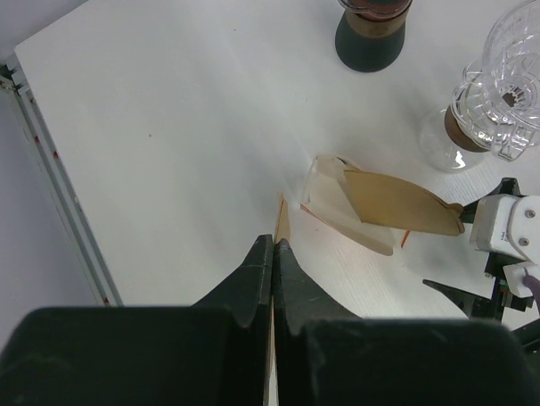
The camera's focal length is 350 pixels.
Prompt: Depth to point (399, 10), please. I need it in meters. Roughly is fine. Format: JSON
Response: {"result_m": 0.35}

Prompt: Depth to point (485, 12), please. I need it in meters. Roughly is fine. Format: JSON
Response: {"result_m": 0.45}

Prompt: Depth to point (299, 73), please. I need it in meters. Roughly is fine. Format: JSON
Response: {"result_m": 0.49}

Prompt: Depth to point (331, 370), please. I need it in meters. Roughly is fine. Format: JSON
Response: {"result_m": 0.03}

